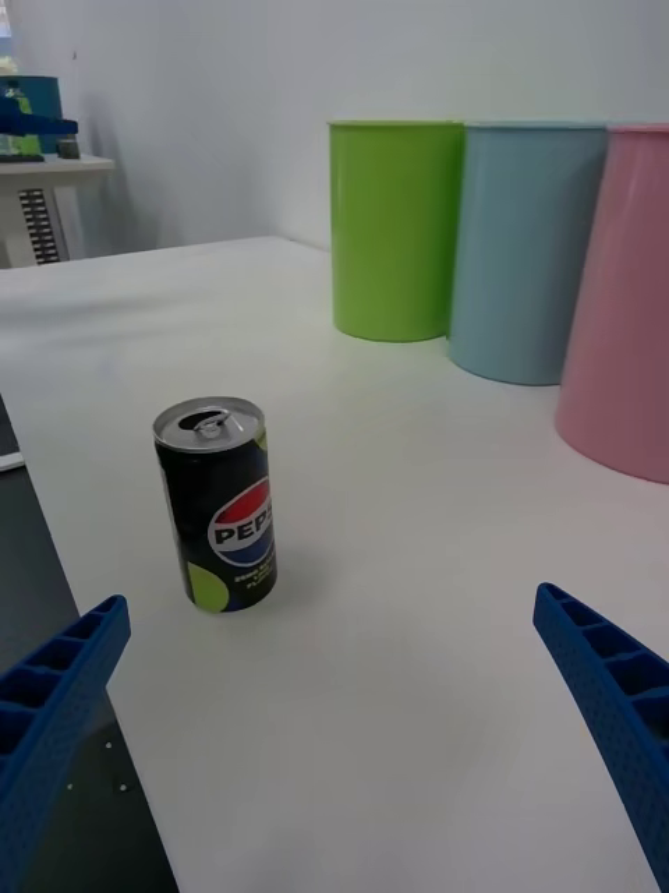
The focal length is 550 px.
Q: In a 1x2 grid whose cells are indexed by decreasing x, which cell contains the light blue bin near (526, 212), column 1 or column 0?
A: column 0
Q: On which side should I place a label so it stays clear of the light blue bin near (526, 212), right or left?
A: left
